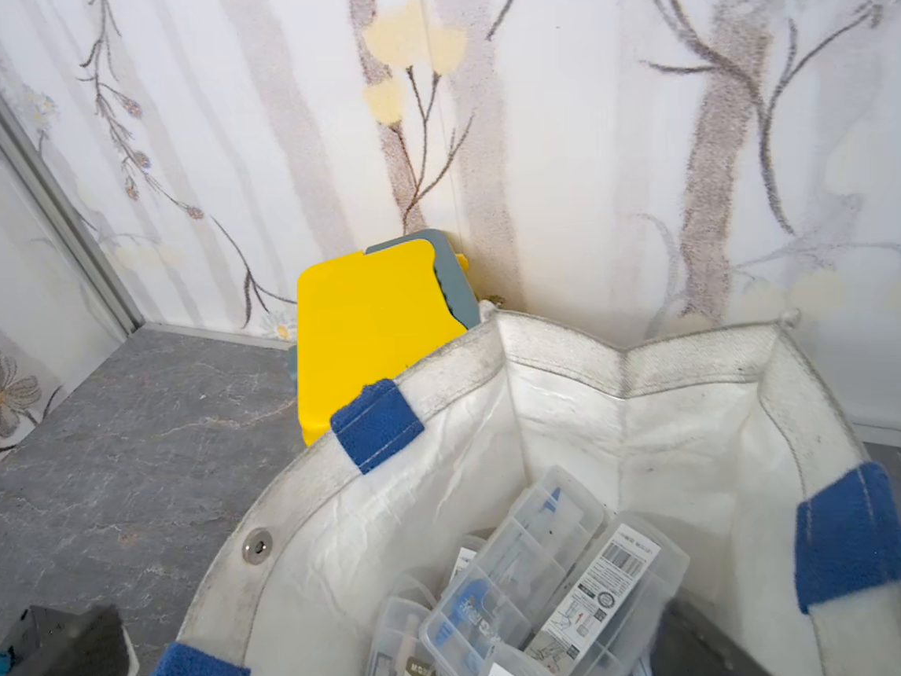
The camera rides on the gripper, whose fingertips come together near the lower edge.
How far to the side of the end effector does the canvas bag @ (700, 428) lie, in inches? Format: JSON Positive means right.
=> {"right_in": 6.0}
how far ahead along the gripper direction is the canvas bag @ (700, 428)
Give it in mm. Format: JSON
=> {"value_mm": 149}
